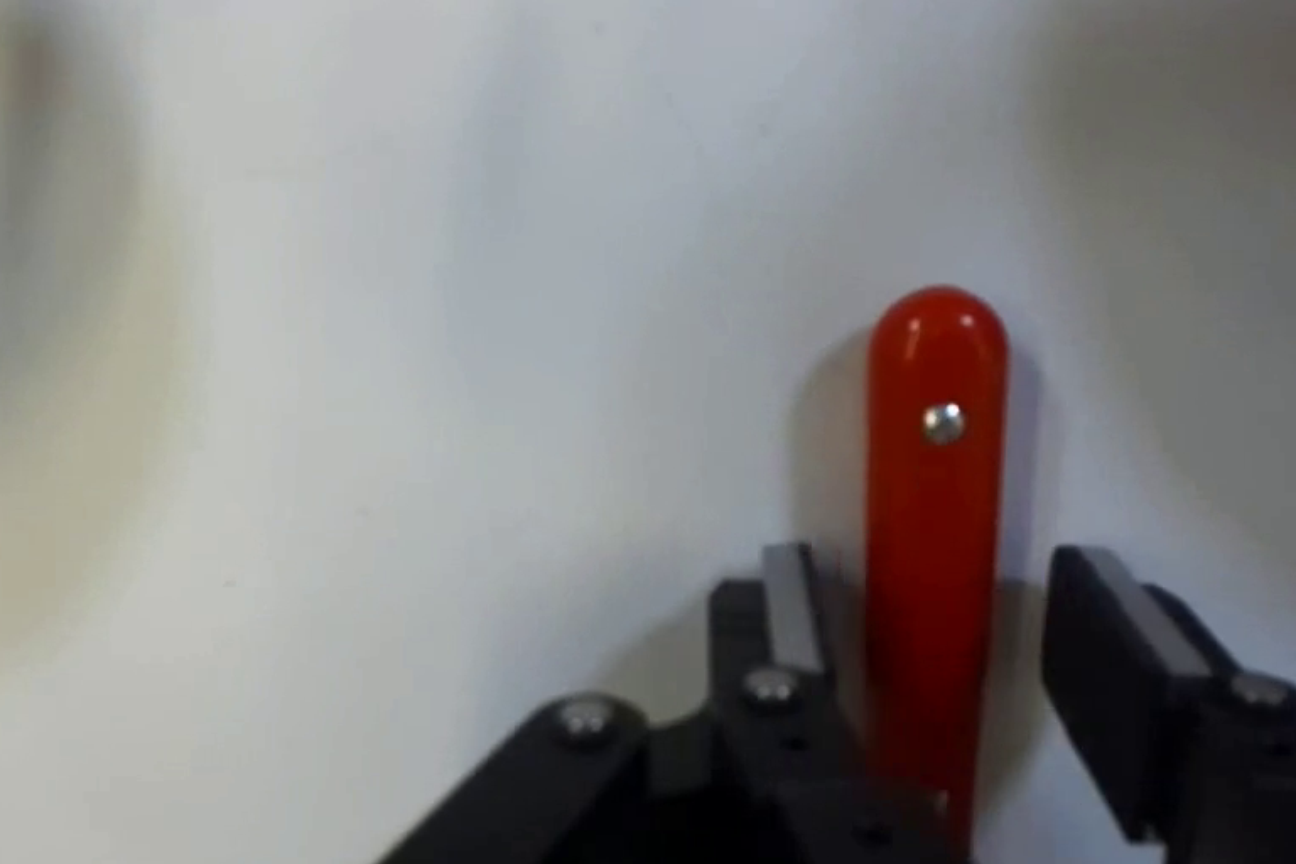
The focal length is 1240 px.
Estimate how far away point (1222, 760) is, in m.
0.118
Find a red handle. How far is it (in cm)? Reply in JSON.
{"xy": [940, 346], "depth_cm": 15.5}
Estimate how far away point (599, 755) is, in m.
0.116
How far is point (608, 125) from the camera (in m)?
0.163
